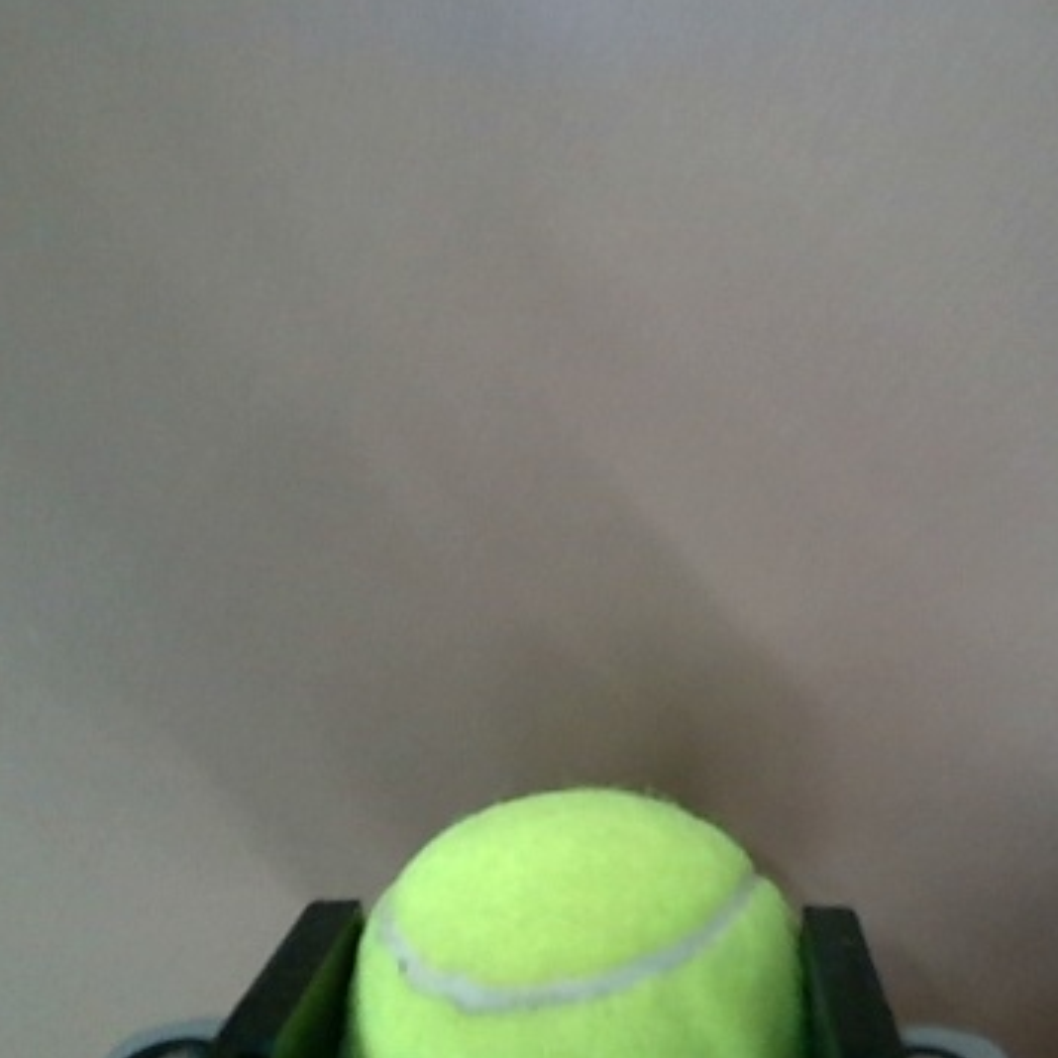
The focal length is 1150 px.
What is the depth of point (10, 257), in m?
0.179
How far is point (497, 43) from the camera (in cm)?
16.0
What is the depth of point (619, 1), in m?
0.157
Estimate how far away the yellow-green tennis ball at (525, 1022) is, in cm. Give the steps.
Actual span ≈ 5.2 cm
Opposite edges: (352, 1022), (800, 1022)
Span in pixels = 800 − 352 = 448 px
Depth = focal length × actual span / span in pixels = 1150 × 5.2 / 448 = 13.3 cm
